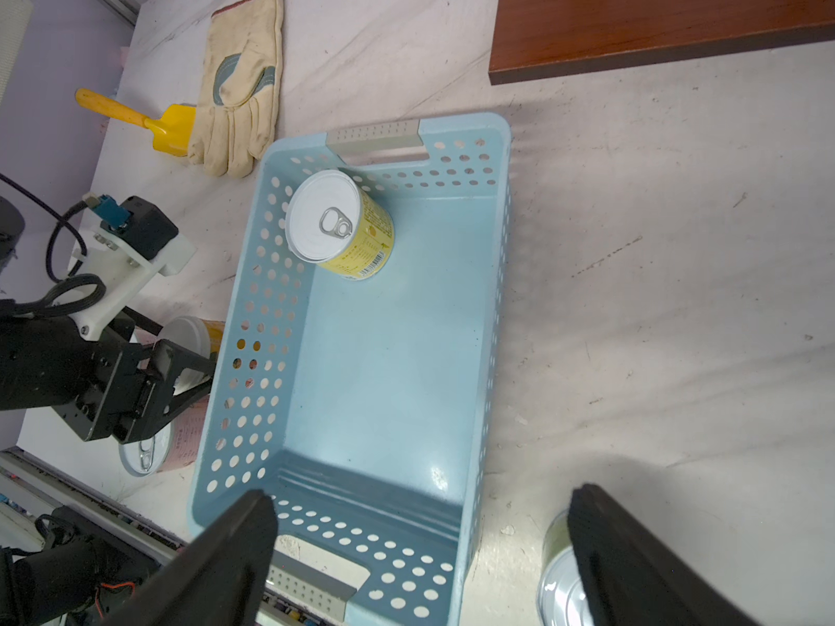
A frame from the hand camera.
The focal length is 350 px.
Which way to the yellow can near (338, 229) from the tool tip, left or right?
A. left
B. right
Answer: A.
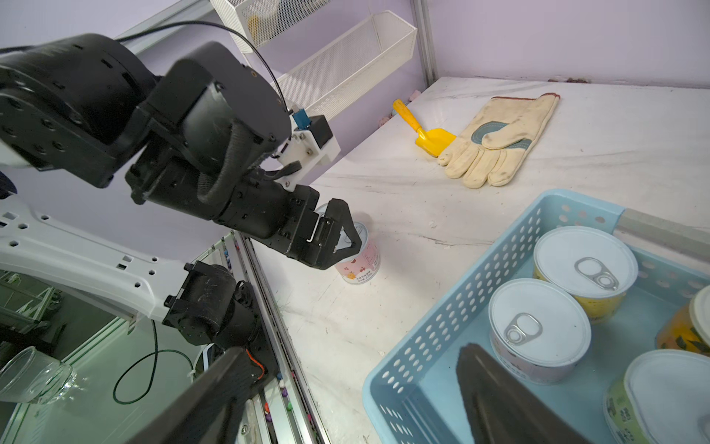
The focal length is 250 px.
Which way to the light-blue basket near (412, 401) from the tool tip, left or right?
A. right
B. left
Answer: A.
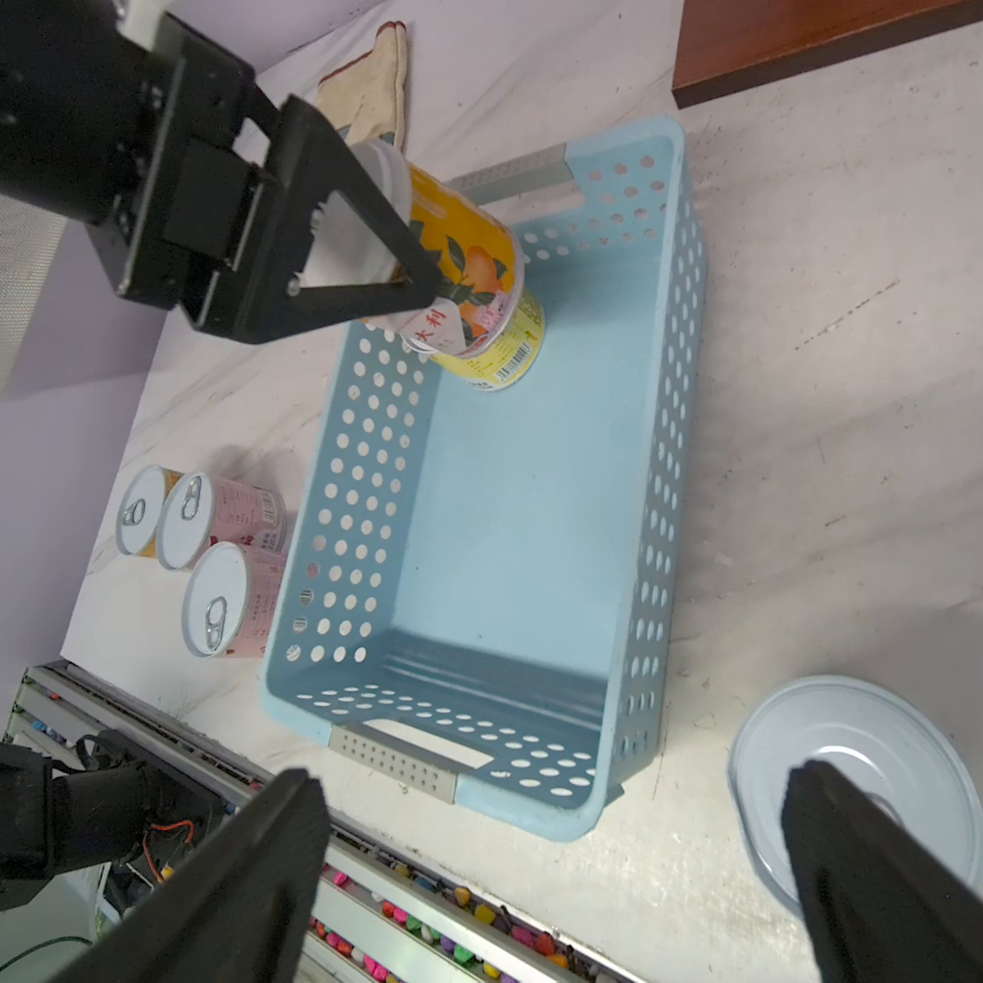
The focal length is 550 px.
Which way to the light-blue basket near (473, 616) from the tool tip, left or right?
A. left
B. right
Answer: A.
